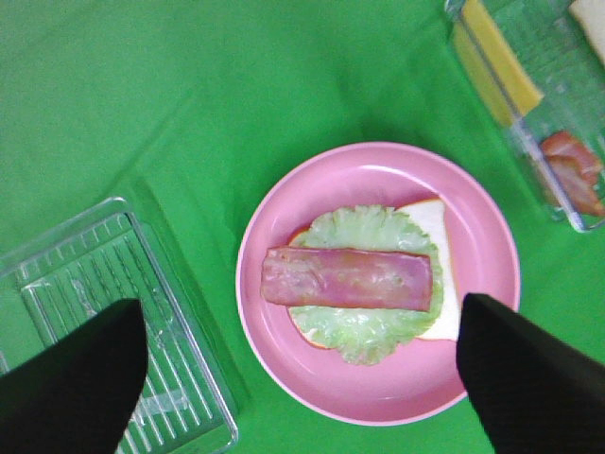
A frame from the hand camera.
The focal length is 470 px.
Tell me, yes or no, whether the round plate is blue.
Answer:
No, the round plate is pink.
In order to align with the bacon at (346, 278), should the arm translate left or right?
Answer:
right
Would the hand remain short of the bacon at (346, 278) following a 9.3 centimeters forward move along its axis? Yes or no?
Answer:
Yes
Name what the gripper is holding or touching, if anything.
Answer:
nothing
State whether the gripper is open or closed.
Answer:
open
